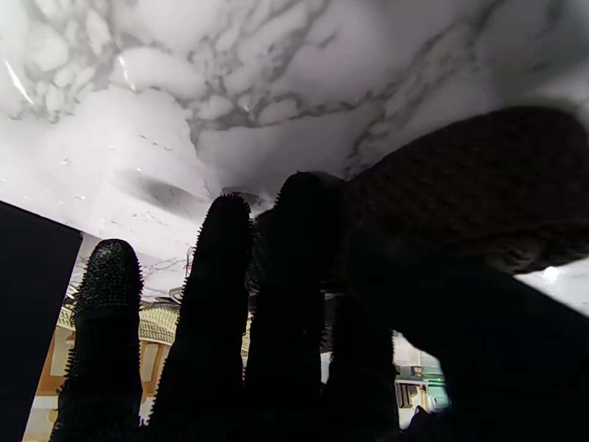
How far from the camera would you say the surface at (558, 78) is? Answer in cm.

The camera is 8.5 cm from the surface at (558, 78).

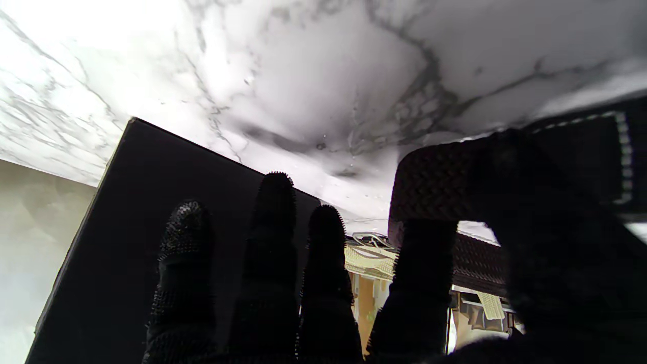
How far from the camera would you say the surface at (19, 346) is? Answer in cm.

The camera is 36.5 cm from the surface at (19, 346).

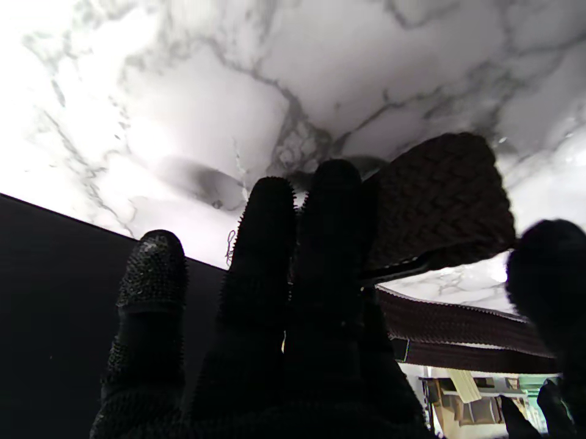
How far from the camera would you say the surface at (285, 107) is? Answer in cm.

The camera is 10.1 cm from the surface at (285, 107).

